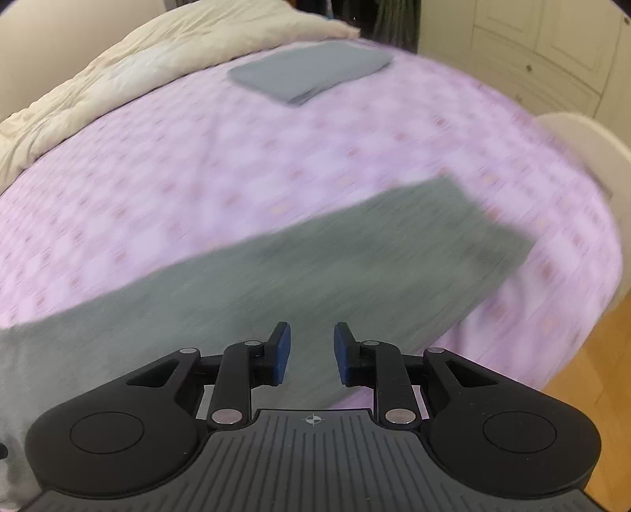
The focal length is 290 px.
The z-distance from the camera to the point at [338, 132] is 37.2 centimetres.
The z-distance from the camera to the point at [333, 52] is 53.4 centimetres.
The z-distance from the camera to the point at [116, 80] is 57.0 centimetres.
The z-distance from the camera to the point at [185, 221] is 30.4 centimetres.
